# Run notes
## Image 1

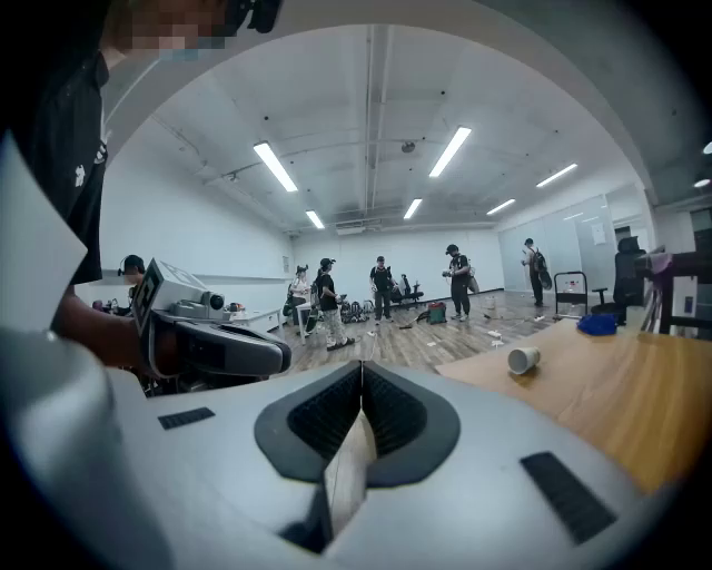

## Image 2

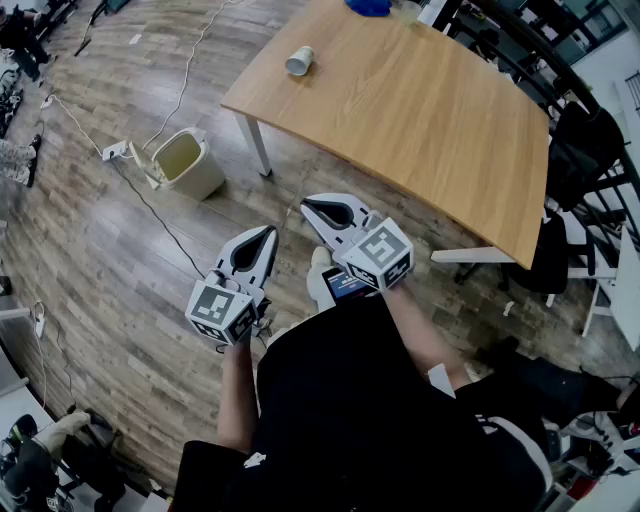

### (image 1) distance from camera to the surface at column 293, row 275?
About 5.62 metres

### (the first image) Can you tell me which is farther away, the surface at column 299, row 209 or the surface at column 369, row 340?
The surface at column 299, row 209

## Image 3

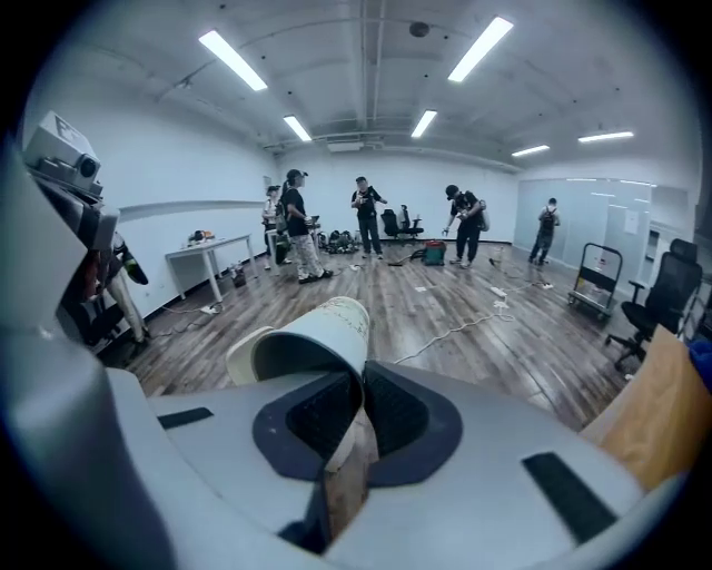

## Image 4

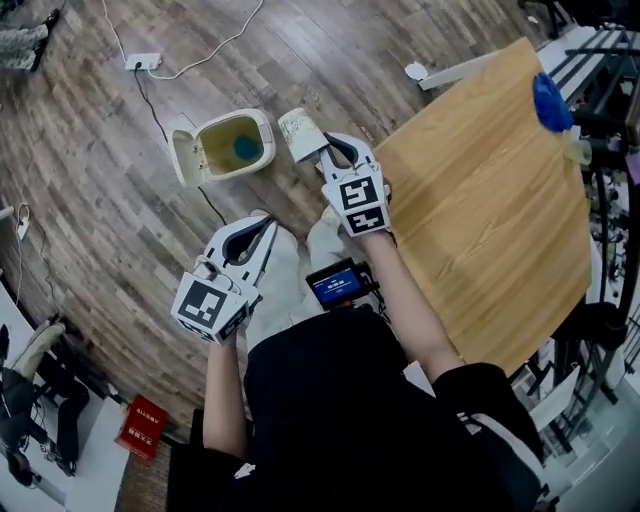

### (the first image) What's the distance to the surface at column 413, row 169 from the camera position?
About 3.46 metres

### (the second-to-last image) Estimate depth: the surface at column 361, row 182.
About 2.94 metres

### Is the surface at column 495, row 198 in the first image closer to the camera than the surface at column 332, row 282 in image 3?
No

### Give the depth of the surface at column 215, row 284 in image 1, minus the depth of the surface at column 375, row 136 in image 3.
-1.15 metres

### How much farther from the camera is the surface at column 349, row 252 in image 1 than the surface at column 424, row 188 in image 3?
1.22 metres

